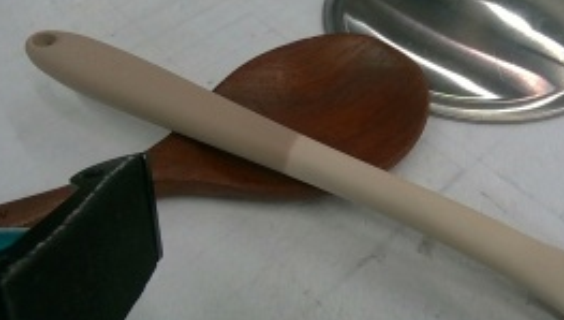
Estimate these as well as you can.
Query: Tell me if the spot at pixel (37, 162) is nearer to the camera than 10 centimeters. Return JSON.
Result: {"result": false}
Query: Depth check: is the spot at pixel (475, 91) in front of the spot at pixel (324, 190) from the camera's point of view? Return JSON.
Result: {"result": false}
Query: Work out how far the spot at pixel (475, 91) is from the spot at pixel (37, 162). Use centimetres. Return JSON.
Result: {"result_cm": 18.1}
